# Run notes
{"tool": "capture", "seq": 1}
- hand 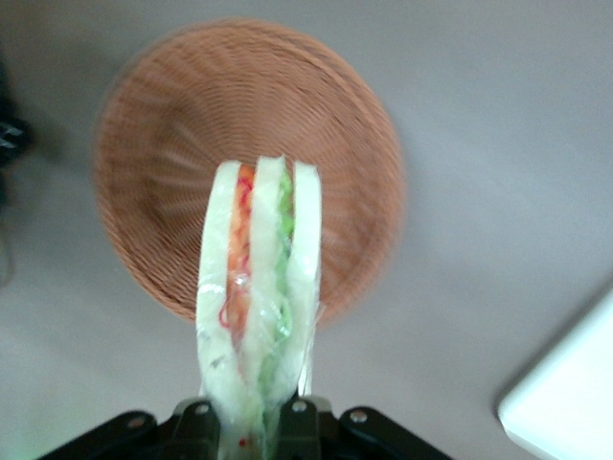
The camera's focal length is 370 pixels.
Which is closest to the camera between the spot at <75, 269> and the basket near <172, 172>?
basket near <172, 172>
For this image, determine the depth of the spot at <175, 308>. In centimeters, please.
38.5
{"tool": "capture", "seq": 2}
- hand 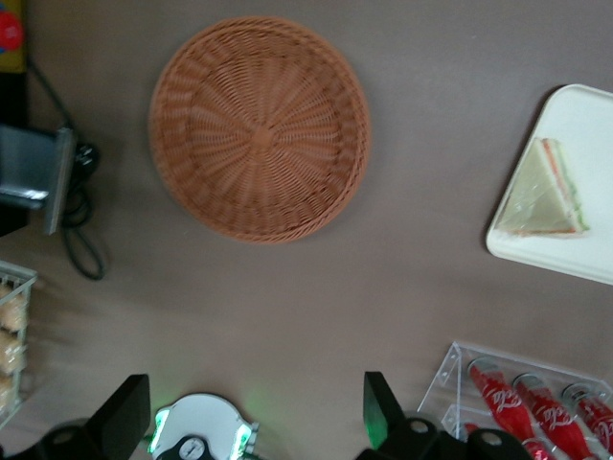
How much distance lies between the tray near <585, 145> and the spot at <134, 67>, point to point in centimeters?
65.6
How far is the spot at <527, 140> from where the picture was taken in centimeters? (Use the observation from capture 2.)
54.0
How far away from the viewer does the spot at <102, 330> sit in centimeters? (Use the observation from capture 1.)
47.0
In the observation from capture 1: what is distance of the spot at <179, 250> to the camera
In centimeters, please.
40.6
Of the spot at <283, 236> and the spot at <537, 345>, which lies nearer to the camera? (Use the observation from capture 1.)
spot at <283, 236>
